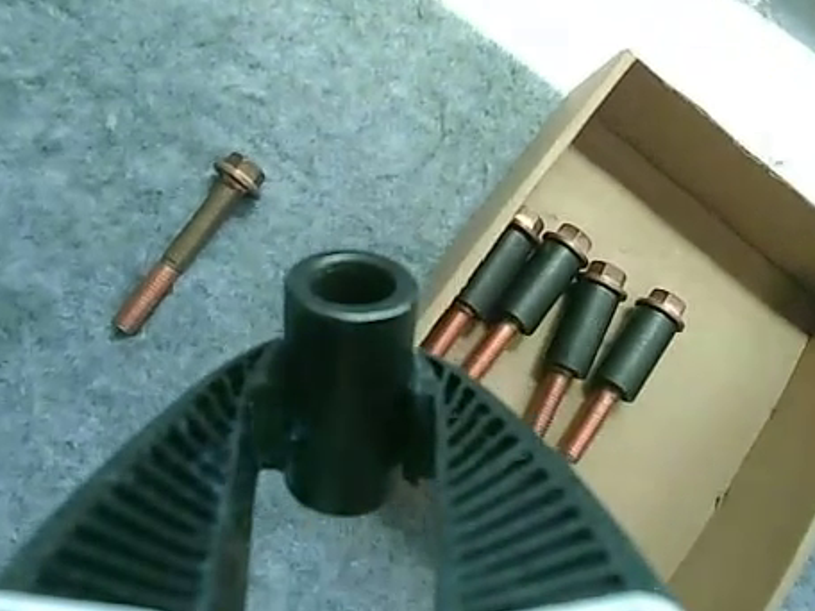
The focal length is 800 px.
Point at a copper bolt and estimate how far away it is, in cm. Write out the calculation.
Pixel: (186, 245)
Opposite edges: (138, 330), (249, 160)
Size in pixels = sqrt((249 - 138)^2 + (330 - 160)^2) = 203 px
Actual size: about 7.3 cm
Distance = focal length * actual size / size in pixels = 800 * 7.3 / 203 = 28.8 cm
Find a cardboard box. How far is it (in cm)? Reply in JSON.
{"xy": [717, 399], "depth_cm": 32.9}
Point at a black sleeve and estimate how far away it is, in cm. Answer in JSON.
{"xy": [342, 327], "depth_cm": 10.4}
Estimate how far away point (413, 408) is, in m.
0.114
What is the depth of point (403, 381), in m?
0.113
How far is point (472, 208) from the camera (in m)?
0.325
